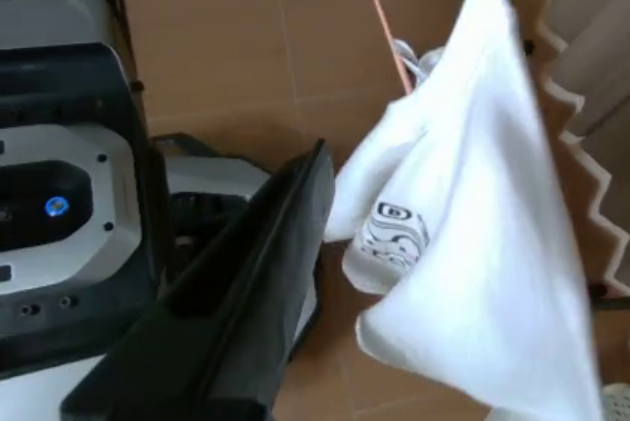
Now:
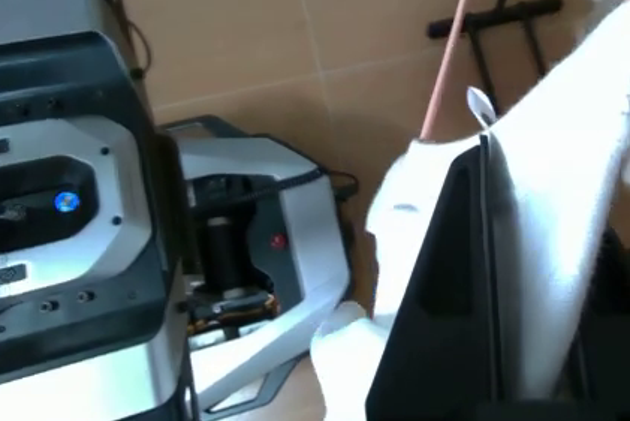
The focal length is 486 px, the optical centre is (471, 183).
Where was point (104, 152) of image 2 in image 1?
[100, 159]
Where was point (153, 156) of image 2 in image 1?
[146, 167]
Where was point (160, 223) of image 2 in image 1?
[150, 232]
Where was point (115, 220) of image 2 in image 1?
[107, 227]
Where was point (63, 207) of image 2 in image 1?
[52, 211]
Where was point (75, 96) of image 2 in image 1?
[74, 104]
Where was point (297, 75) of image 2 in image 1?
[272, 99]
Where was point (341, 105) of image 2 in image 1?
[315, 131]
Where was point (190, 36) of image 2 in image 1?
[166, 54]
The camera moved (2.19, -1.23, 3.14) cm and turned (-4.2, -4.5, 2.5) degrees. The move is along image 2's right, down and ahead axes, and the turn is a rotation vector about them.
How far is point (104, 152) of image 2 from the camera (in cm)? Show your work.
In image 1: (100, 159)
Lens distortion: small
Without the rotation = (100, 159) rotated by (4.2, 4.5, -2.5) degrees = (154, 140)
Parallax in x = 154 - 104 = 50 px
Pixels from centre = 154 - 471 = -317 px
Depth = (focal length * move right - pixels from centre * move ahead) / parallax = (486 * 2.19 - (-317) * 3.14) / 50 = (1064.34 - (-995.38)) / 50 = 2059.72 / 50 = 41.2 cm
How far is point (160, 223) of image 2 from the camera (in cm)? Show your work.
In image 1: (150, 232)
Lens distortion: small
Without the rotation = (150, 232) rotated by (4.2, 4.5, -2.5) degrees = (205, 207)
Parallax in x = 205 - 160 = 45 px
Pixels from centre = 205 - 471 = -266 px
Depth = (focal length * move right - pixels from centre * move ahead) / parallax = (486 * 2.19 - (-266) * 3.14) / 45 = (1064.34 - (-835.24)) / 45 = 1899.58 / 45 = 42.2 cm
